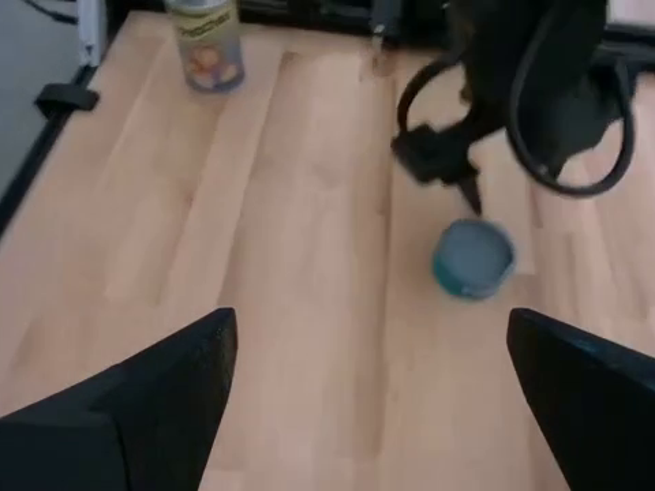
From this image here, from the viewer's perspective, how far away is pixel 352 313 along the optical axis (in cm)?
36.8

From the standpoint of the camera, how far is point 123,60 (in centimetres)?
51.4

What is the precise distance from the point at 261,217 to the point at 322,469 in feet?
0.71

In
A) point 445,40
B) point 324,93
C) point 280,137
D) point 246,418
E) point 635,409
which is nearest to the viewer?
point 635,409

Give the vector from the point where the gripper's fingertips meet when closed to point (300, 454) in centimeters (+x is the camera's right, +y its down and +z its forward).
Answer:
(-3.2, 12.8, 20.4)

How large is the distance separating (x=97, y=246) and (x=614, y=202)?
0.49 m

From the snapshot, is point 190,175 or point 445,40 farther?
point 445,40

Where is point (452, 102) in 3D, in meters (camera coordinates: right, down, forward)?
(0.142, -0.162, 0.502)

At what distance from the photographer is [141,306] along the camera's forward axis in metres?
0.36

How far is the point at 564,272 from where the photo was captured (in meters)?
0.40

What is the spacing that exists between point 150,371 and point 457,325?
32.8cm

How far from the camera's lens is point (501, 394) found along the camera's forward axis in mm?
339

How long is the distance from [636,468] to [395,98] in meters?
0.48

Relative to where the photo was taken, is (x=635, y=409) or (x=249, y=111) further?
(x=249, y=111)

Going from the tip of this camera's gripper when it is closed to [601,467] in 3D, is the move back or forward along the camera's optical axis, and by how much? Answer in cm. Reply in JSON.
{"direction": "back", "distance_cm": 3.3}

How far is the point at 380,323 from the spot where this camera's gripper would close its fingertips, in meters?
0.26

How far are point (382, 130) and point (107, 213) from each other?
28.4 centimetres

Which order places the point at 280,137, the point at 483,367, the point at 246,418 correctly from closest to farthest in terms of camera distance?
1. the point at 246,418
2. the point at 483,367
3. the point at 280,137

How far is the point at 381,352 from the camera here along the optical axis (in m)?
0.35

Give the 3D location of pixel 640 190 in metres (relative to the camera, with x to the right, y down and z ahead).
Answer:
(0.326, -0.058, 0.451)

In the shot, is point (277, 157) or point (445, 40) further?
point (445, 40)

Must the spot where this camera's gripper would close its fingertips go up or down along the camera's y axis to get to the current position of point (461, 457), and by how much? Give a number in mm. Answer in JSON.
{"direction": "down", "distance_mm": 133}

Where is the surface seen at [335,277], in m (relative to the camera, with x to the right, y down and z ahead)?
(0.007, 0.028, 0.384)

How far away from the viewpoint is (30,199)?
1.349ft

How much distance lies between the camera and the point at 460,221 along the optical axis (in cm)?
36.1

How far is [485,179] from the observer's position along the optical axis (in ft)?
1.47

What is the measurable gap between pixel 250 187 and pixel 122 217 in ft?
0.39
